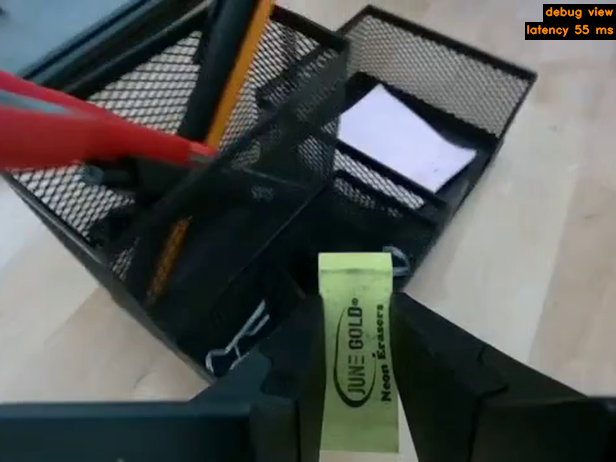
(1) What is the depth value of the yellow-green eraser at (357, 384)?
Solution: About 9.6cm.
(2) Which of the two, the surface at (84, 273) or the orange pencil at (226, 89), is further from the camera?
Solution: The surface at (84, 273).
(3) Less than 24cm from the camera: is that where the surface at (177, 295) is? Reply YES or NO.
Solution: YES.
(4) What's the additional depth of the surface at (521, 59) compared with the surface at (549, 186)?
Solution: About 6.6cm.
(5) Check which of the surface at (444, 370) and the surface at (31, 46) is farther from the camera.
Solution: The surface at (31, 46).
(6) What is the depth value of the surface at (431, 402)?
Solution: About 7.4cm.
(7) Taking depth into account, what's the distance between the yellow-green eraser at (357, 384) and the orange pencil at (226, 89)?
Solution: About 10.2cm.
